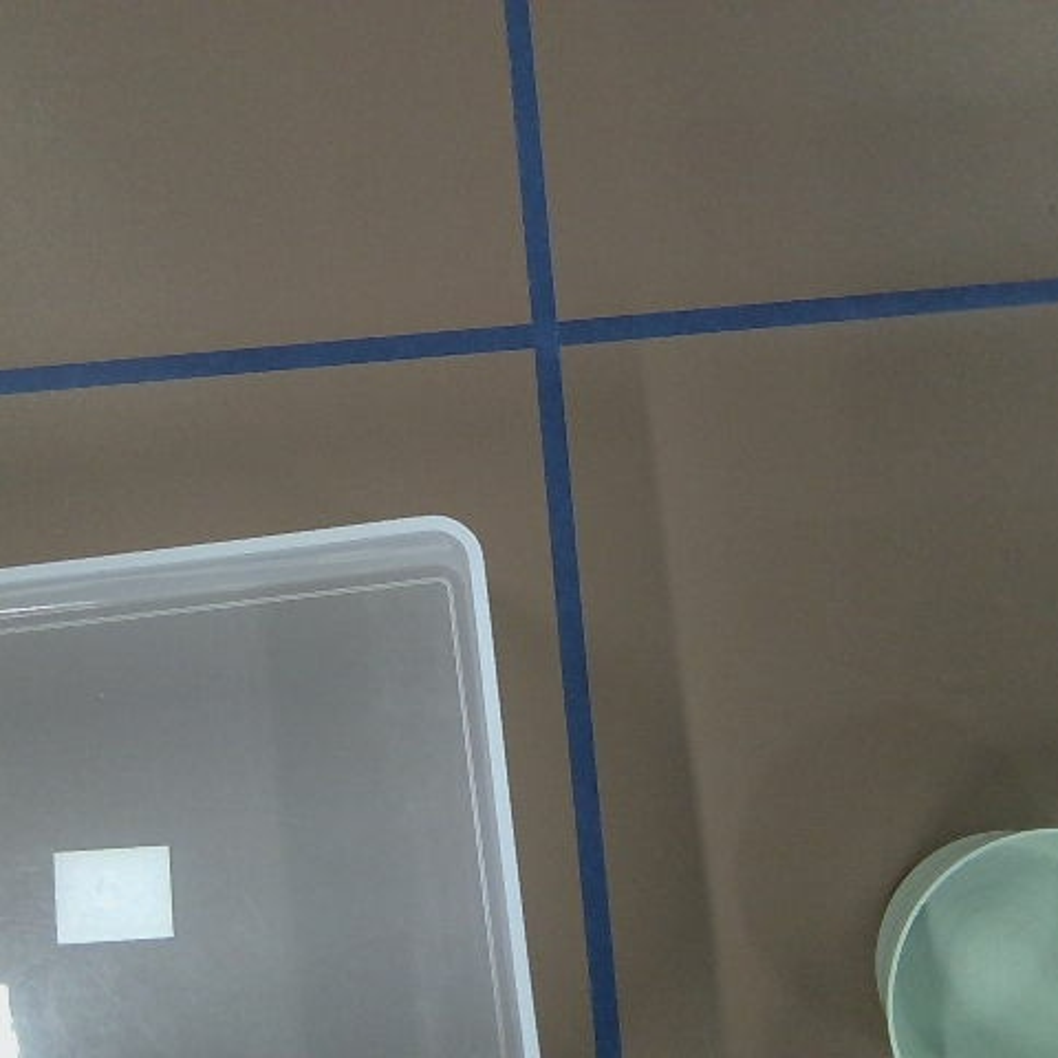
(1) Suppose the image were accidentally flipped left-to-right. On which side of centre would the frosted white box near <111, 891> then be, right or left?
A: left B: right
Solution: B: right
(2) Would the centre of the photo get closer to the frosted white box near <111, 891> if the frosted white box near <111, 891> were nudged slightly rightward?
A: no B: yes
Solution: B: yes
